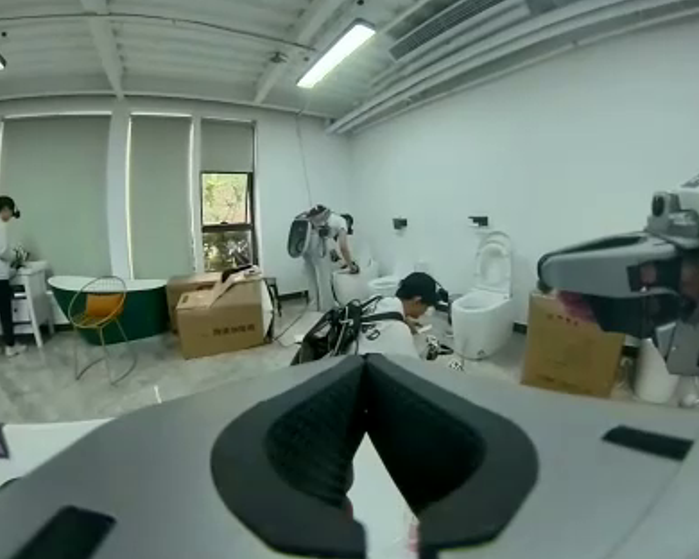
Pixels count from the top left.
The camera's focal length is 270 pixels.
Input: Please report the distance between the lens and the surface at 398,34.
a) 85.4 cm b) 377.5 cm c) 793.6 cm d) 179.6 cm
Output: d
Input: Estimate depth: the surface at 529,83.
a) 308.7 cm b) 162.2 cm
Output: b
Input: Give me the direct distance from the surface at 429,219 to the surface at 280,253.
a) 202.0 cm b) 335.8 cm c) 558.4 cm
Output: a
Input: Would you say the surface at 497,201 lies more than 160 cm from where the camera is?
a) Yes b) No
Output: a
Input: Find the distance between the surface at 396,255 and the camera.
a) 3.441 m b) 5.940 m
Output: a
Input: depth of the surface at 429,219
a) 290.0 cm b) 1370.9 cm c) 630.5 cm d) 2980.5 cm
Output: a
